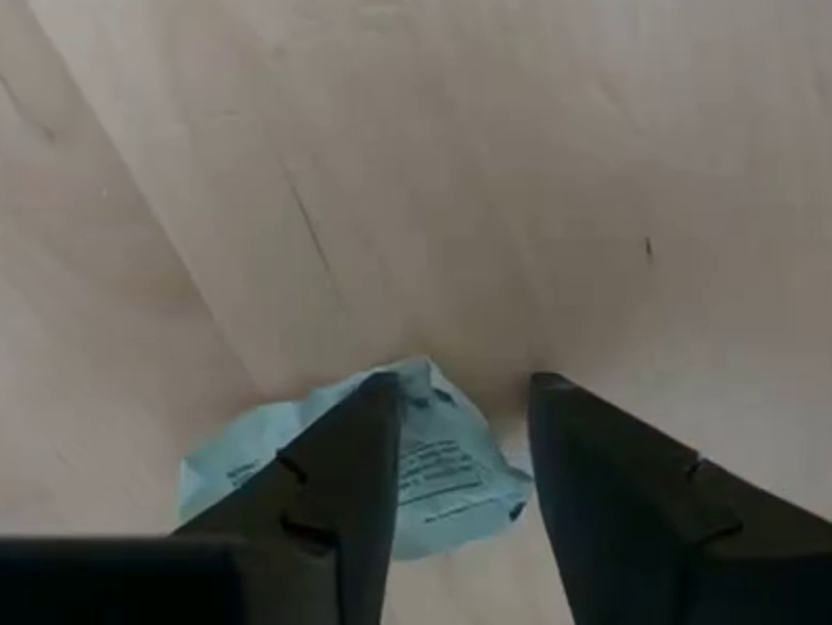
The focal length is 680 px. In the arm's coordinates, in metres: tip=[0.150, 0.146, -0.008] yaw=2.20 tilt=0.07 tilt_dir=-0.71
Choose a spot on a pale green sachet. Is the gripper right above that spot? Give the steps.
Pale green sachet: at (422, 466)
Going straight down, the gripper lands at: (462, 395)
Offset right in the picture ≈ -0.006 m
Offset up in the picture ≈ -0.013 m
Picture right, in the arm's axes = (cos(yaw), sin(yaw)) = (cos(2.20), sin(2.20)) = (-0.589, 0.808)
Picture up, in the arm's axes = (-sin(yaw), cos(yaw)) = (-0.808, -0.589)
Move = offset right × picture right + offset up × picture up = -0.006 × (-0.589, 0.808) + (-0.013) × (-0.808, -0.589) = (0.014, 0.003) m
Target = tip + move = (0.150, 0.146) + (0.014, 0.003) = (0.164, 0.149) m
Distance to move = √(0.014² + 0.003²) = 0.014 m
Lined up (within 0.02 m)? 0.014 < 0.02, so yes
